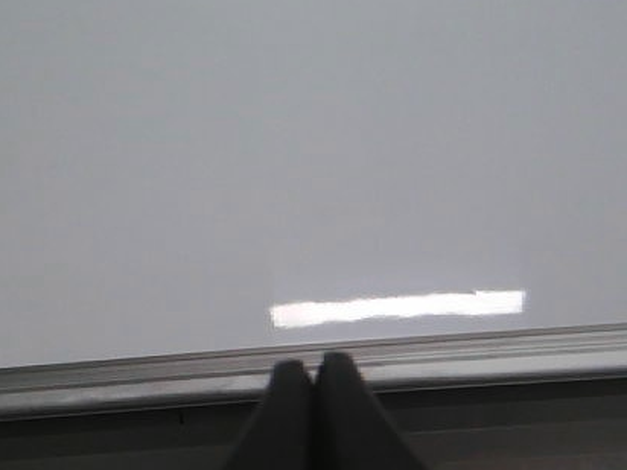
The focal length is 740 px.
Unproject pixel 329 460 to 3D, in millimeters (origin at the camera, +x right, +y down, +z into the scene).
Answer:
(2, 26, 88)

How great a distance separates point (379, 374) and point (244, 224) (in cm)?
8.5

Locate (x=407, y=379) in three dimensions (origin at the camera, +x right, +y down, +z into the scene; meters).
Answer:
(0.038, 0.058, 0.303)

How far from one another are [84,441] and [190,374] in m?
0.076

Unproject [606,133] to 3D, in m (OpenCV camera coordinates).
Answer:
(0.122, -0.042, 0.309)

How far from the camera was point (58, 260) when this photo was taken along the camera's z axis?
12.80 inches

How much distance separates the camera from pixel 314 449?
91 mm

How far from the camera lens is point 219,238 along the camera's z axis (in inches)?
12.58

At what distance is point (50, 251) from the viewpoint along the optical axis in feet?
1.069

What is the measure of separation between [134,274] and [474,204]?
14.7 centimetres

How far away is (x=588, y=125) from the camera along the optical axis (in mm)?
309

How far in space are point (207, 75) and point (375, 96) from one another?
0.241 feet

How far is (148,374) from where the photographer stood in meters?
0.314

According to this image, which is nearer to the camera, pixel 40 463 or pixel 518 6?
pixel 518 6

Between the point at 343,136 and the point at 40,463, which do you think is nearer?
the point at 343,136

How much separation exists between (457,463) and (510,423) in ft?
0.125

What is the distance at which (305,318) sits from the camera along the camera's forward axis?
31.5 centimetres

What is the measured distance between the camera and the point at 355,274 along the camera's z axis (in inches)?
12.37

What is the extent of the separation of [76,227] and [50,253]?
1.6 centimetres

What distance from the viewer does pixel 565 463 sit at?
368mm
